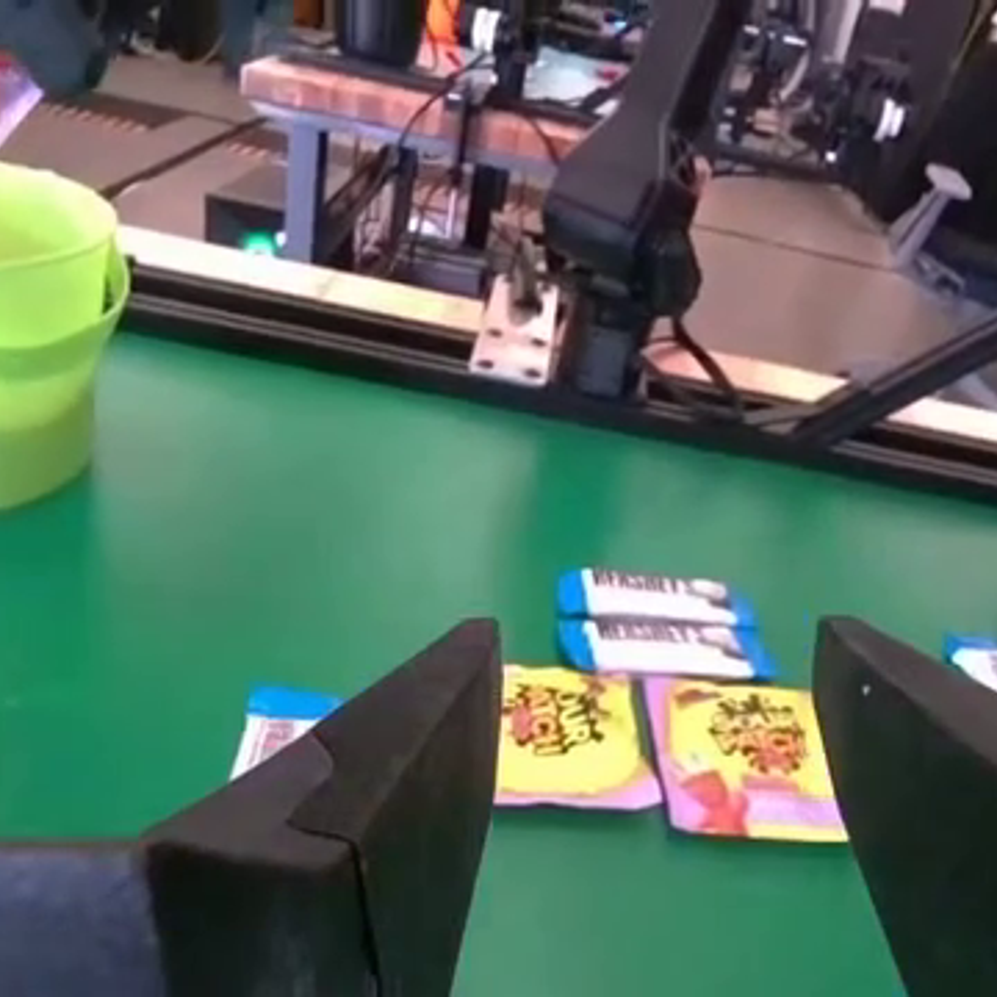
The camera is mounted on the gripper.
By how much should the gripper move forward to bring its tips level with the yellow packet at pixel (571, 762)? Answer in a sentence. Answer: The along-axis distance from the fingertips to the yellow packet at pixel (571, 762) works out to 17.8 cm.
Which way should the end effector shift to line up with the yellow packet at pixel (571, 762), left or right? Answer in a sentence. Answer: To bring the tool in line with the yellow packet at pixel (571, 762), nudge it left.
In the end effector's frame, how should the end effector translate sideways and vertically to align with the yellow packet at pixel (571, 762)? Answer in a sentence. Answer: To center the yellow packet at pixel (571, 762) on the tool axis, the gripper moves 1.7 cm left and 14.3 cm down.
